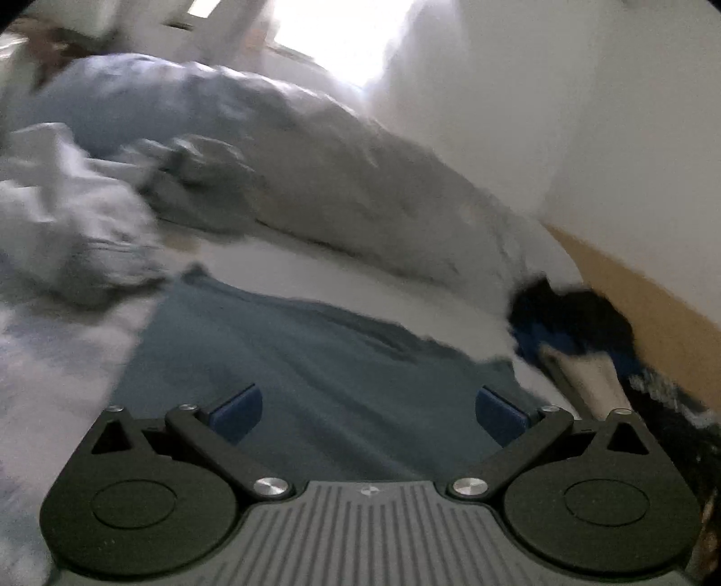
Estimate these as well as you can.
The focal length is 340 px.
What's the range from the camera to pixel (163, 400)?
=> 16.7 centimetres.
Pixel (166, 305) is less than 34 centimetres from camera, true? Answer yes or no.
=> Yes.
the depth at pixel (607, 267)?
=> 111.9 centimetres.
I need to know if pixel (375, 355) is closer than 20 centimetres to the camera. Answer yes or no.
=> No.
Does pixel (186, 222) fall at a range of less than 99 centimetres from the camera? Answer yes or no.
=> Yes.
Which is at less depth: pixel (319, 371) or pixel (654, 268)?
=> Pixel (319, 371).
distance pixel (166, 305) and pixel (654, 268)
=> 142.5 centimetres.
